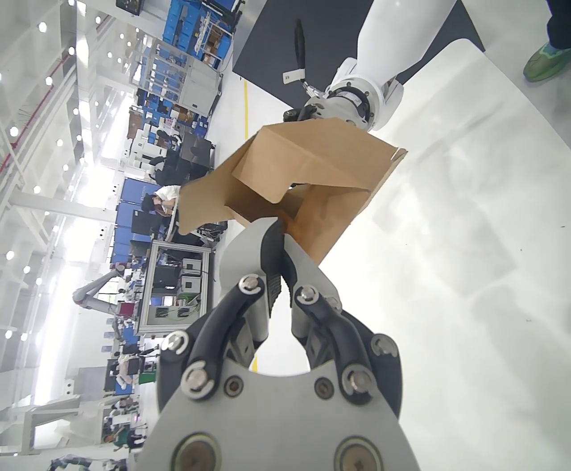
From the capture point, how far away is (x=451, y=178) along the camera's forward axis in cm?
35.6

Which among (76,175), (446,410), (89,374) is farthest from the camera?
(76,175)

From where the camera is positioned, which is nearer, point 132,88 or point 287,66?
point 287,66

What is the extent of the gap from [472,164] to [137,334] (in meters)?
3.210

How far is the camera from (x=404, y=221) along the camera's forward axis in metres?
0.413

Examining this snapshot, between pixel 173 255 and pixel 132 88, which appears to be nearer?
pixel 173 255

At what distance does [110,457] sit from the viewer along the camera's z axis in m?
4.502

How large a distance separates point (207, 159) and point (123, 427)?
299.07 inches

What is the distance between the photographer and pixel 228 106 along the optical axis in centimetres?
428.3

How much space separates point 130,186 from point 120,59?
3703 millimetres

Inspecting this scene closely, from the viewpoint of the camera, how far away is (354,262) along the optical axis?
0.496m

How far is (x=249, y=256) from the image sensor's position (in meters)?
0.104

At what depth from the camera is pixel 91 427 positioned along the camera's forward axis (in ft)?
16.761

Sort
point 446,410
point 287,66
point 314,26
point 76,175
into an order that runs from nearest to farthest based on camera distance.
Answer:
point 446,410 < point 314,26 < point 287,66 < point 76,175

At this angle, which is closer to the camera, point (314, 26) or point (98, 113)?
point (314, 26)

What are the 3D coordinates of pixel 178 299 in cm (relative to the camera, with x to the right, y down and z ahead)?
(-143.7, 87.9, 303.3)

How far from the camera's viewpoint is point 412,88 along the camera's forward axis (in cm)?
43.3

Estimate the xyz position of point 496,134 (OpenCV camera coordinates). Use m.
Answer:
(0.344, -0.164, 0.306)

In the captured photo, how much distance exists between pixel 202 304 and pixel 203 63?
579.8 cm

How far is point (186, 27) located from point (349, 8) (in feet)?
22.105

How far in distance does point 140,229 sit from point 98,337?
503.5 centimetres

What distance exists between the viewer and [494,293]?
286 millimetres

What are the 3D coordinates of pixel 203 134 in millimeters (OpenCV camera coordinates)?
(-2019, -2801, 5629)
